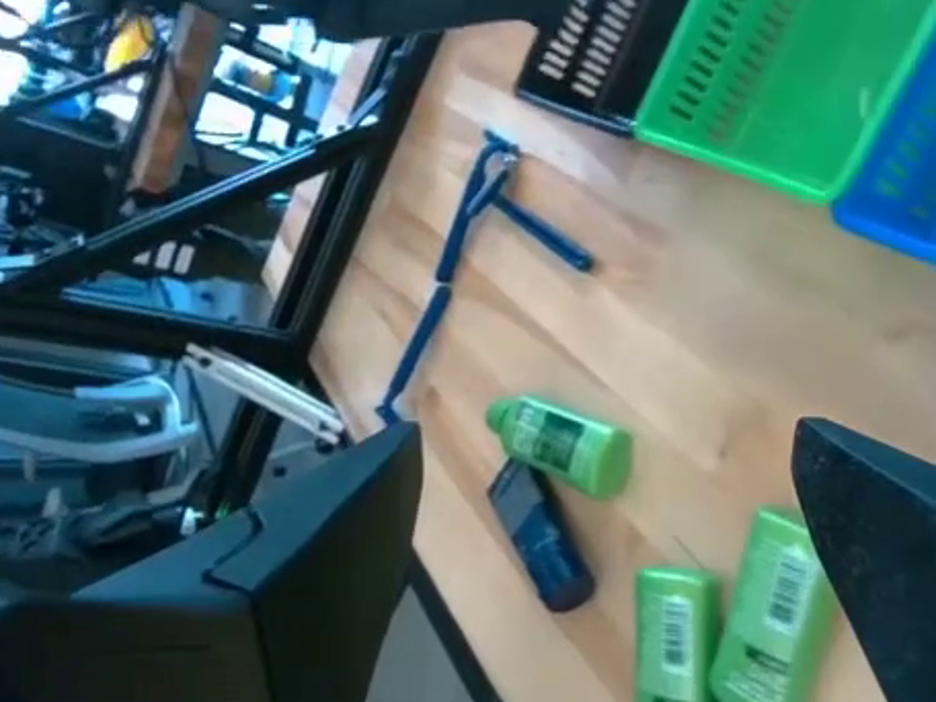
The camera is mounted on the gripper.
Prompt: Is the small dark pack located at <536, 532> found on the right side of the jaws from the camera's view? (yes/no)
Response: No

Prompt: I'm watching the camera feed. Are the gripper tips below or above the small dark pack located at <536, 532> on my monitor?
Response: Above

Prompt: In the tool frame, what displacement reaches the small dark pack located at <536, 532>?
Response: 0.023 m left, then 0.165 m down, then 0.205 m forward

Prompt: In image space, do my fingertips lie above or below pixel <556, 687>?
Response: Above

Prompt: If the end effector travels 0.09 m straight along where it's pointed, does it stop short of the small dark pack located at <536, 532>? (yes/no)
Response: Yes

